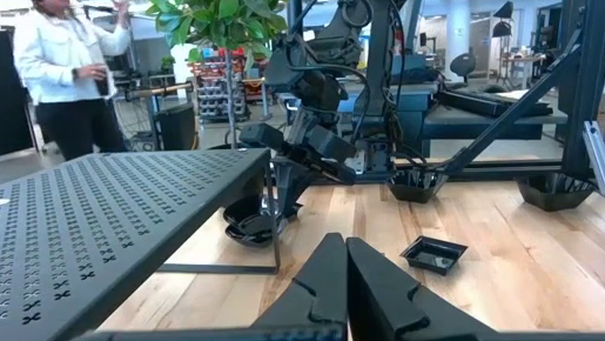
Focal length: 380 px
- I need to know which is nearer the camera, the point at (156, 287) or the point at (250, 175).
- Looks like the point at (250, 175).
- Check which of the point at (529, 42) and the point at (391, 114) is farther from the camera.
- The point at (529, 42) is farther.
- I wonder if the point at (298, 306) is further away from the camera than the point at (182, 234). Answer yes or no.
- No.
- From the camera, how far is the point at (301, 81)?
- I'd estimate 51.0 centimetres.
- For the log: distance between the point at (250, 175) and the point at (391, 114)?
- Close to 44.8 centimetres.
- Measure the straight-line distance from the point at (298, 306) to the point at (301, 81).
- 46.7 centimetres
